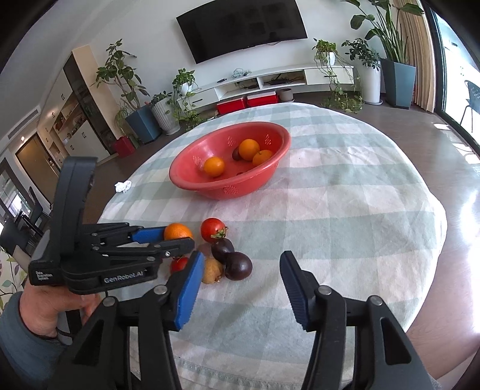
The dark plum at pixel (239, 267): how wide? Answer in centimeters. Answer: 2.7 cm.
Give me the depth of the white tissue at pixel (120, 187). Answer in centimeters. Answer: 42.3 cm.
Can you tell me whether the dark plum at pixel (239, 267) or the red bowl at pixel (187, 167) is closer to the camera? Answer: The dark plum.
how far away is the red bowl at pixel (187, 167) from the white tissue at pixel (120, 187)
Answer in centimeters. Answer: 26.0 cm.
